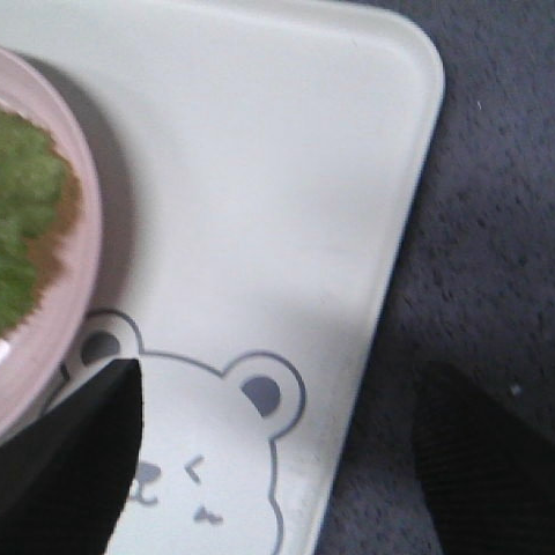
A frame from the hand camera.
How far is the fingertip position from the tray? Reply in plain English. The fingertips are 15.5 cm from the tray.
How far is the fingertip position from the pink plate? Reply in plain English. The fingertips are 16.8 cm from the pink plate.
